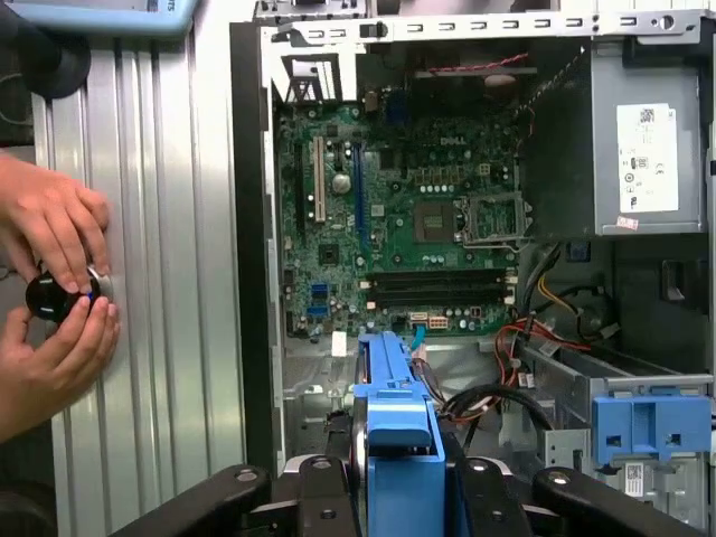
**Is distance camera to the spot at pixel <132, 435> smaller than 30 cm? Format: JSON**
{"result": false}

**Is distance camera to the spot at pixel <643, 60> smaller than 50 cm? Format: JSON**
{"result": true}

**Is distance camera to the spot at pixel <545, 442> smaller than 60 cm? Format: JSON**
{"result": true}

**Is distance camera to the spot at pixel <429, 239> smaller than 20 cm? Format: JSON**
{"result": false}

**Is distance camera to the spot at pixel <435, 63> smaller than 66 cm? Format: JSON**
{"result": true}

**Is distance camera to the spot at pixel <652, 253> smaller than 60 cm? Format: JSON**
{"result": true}

